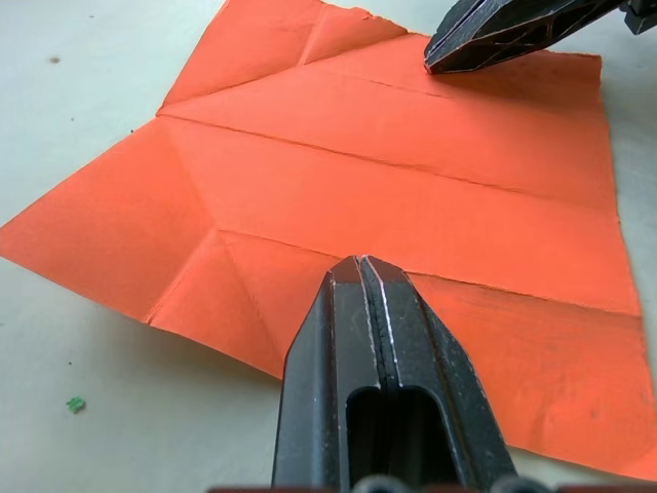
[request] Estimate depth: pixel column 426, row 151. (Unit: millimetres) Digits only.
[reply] 124
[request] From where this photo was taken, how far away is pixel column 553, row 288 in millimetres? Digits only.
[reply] 99
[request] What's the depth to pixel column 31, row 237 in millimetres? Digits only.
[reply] 93
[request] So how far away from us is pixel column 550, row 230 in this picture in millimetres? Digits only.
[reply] 110
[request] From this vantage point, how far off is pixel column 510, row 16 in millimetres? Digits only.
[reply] 124
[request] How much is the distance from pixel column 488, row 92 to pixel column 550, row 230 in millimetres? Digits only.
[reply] 59
